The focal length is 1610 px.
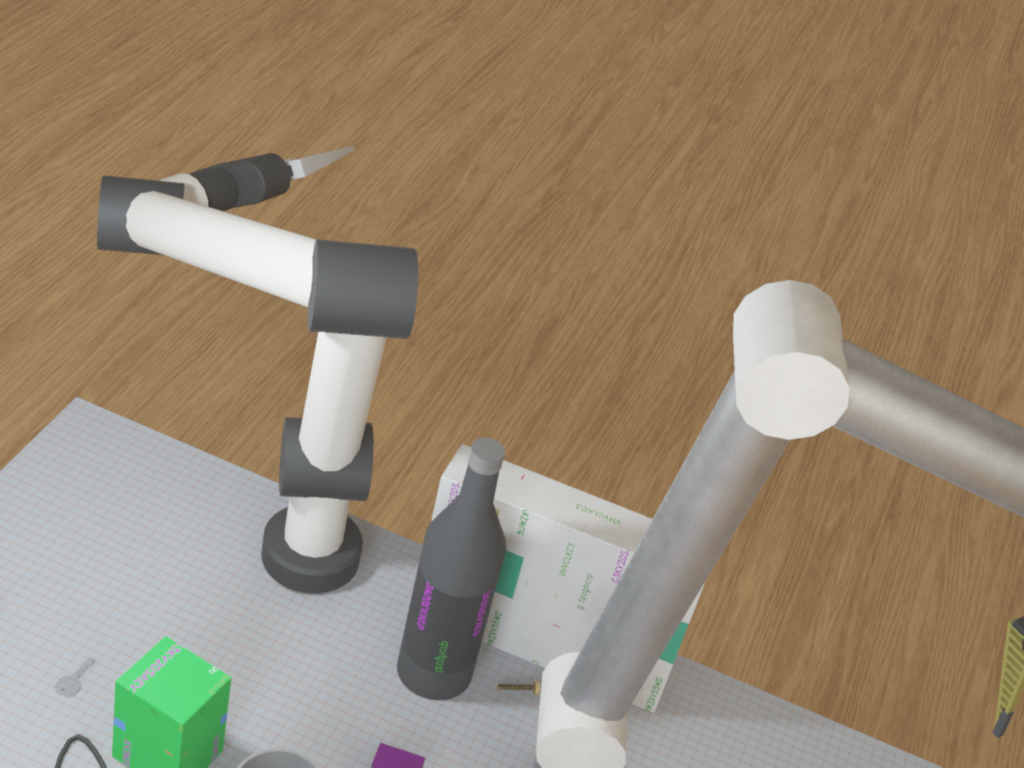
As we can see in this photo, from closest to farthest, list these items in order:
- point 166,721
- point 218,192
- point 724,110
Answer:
1. point 166,721
2. point 218,192
3. point 724,110

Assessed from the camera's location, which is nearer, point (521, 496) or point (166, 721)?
point (166, 721)

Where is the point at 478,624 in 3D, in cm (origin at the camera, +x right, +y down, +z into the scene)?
(-3.2, 22.6, 151.1)

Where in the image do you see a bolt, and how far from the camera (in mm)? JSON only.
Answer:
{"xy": [521, 687], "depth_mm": 1587}

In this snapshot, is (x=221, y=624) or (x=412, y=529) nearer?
(x=221, y=624)

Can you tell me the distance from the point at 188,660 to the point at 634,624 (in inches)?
16.34

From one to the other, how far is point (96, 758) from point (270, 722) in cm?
16.2

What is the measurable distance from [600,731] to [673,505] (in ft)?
0.776

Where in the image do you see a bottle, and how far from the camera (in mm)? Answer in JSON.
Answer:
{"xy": [455, 583], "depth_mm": 1461}

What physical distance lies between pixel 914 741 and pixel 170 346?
4.768 feet

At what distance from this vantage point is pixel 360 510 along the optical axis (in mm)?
2686

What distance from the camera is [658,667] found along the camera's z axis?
1.567m

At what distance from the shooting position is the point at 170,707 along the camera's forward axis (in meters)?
1.370

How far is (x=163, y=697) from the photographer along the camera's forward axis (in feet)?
4.517

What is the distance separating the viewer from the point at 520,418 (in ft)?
9.653

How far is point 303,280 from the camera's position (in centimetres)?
139.0

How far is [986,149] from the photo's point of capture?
4077mm

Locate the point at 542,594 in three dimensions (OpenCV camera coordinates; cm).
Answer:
(3.0, 20.5, 156.5)

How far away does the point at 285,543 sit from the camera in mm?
1639
